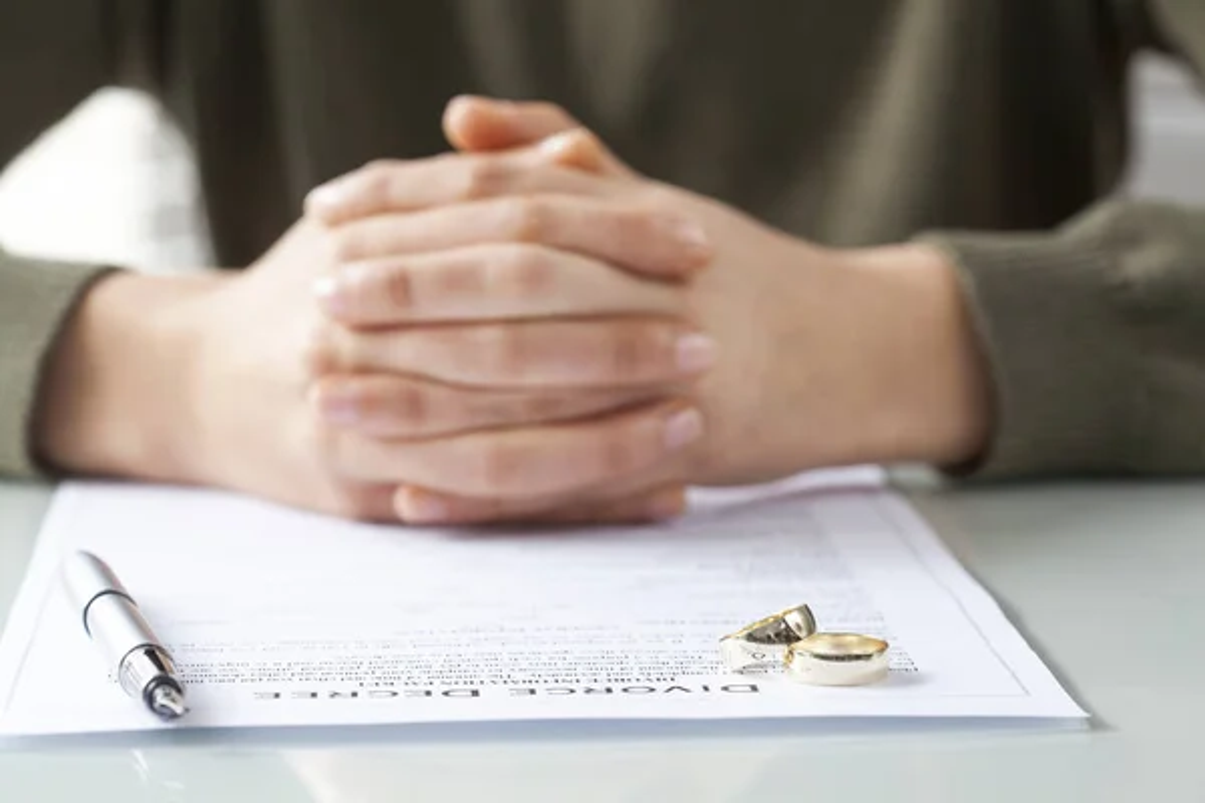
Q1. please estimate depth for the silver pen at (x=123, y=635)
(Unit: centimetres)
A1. About 48.8cm.

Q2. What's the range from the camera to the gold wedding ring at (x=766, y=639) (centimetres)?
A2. Close to 49.8cm.

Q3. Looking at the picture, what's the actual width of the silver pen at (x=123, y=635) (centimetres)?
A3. That'd be about 1.1cm.

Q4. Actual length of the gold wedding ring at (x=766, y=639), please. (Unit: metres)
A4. Approximately 0.021m.

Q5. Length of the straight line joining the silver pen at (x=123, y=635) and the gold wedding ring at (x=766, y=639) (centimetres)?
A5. About 13.2cm.

